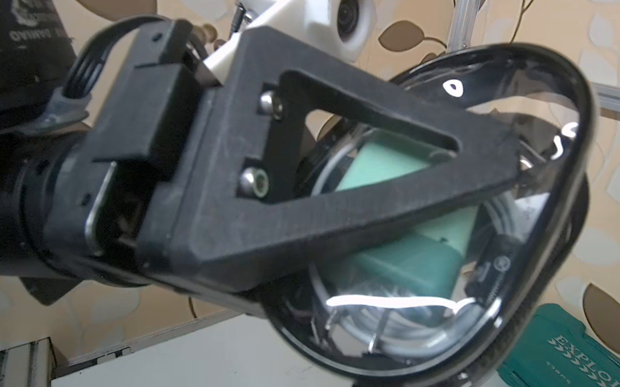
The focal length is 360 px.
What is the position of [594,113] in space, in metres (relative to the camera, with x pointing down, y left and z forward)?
(-0.019, -0.073, 0.082)

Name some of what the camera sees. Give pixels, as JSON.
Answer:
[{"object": "teal plug adapter", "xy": [404, 259]}, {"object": "pouch", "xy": [470, 304]}, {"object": "coiled white cable", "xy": [399, 326]}]

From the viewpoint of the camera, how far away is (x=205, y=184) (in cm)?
9.1

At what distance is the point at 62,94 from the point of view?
15.0 cm

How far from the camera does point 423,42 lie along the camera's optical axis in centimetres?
70.1

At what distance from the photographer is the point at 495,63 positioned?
11.3 cm

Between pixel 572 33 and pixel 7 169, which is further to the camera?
pixel 572 33

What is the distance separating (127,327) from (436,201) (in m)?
0.673

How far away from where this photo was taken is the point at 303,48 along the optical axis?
0.108 meters

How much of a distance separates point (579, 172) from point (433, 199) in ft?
0.117

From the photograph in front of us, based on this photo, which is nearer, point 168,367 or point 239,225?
point 239,225

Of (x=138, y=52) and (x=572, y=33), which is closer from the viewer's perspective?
(x=138, y=52)

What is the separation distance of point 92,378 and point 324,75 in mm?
574

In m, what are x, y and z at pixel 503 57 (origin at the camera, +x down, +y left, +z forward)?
(-0.043, -0.065, 0.111)

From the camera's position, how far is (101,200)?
0.324ft

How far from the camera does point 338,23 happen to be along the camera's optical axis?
0.137 metres

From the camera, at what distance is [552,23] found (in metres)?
0.564

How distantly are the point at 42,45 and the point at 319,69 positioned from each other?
11.7 centimetres
